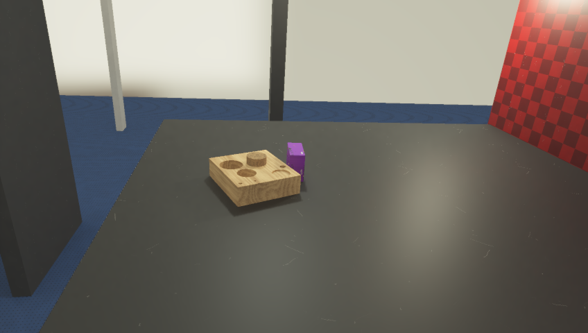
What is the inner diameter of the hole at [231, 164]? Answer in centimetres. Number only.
5
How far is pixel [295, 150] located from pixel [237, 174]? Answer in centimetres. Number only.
15
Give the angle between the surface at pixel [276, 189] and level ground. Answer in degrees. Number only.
90
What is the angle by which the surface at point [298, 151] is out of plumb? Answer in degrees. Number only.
90
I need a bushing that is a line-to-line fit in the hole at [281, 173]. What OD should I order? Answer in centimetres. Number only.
4
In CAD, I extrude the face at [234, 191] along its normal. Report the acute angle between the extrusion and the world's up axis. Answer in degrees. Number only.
90
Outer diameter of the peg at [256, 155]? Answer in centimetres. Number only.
4
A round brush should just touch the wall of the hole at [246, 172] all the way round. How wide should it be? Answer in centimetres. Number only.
4
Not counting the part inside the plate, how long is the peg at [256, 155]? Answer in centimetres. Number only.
2
